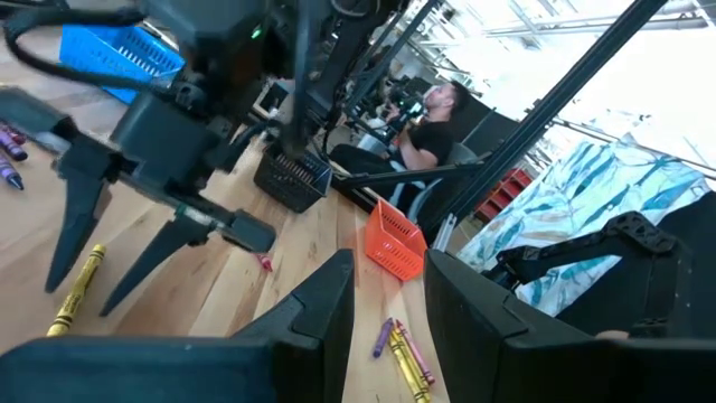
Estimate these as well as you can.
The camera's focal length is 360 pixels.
1. A tight bounding box around the pink crayon at (401, 328) must grow to also include the yellow crayon at (65, 315). Which side edge has to be pushed outward, the right or left one?
Left
2. If a tape measure were stretched from the pink crayon at (401, 328) to the yellow crayon at (65, 315), which way would it unroll in the image, left or right?
Left
